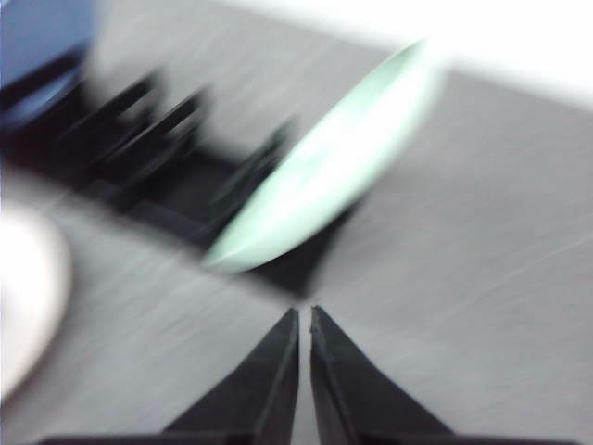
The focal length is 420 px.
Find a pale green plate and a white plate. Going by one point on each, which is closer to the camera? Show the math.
Pale green plate: pixel (332, 166), depth ~ 20.5 cm
White plate: pixel (35, 263), depth ~ 32.2 cm
Depths: 20.5 < 32.2
Answer: pale green plate
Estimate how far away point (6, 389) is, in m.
0.259
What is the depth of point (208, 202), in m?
0.382
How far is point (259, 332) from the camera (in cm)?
30.7
